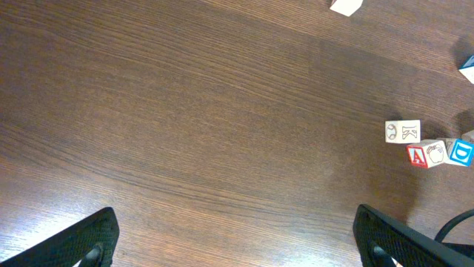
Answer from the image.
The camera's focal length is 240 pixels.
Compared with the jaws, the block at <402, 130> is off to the right.
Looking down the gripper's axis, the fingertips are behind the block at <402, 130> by 8.5 inches.
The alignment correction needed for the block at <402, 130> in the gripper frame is 8.6 inches right and 2.5 inches down.
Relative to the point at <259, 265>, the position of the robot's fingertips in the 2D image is higher.
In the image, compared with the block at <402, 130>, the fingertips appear lower.
